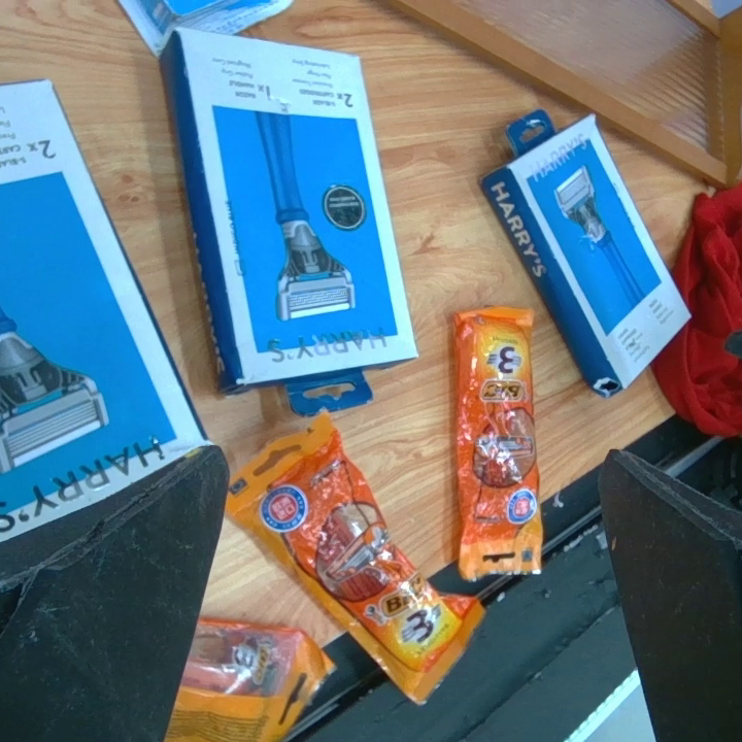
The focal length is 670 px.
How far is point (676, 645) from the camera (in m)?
0.105
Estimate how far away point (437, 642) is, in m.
0.389
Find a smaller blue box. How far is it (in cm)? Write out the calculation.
Pixel: (560, 199)
Opposite edges: (520, 120), (650, 361)
Apparent span = √((650 - 520)² + (361 - 120)²) = 274 px
Actual span ≈ 21.2 cm
Distance from the camera = focal length · actual span / apparent span = 670 · 21.2 / 274 = 51.8 cm
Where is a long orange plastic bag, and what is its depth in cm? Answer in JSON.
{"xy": [258, 671], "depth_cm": 33.6}
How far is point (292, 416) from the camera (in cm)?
39.0
